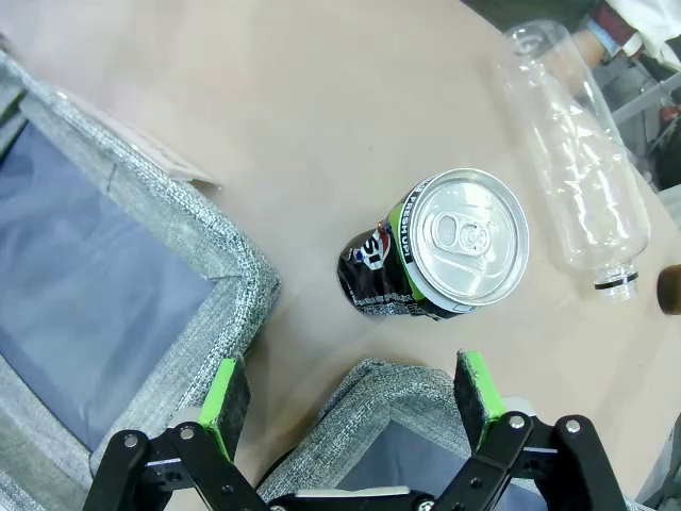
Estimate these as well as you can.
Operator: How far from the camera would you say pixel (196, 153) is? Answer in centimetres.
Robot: 25.7 cm
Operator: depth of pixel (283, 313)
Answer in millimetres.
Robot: 252 mm
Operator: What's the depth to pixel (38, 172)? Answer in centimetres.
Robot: 23.1 cm
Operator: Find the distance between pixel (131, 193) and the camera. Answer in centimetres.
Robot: 21.6 cm
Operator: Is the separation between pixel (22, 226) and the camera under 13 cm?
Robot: nope
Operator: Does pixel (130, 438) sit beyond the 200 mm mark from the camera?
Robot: nope
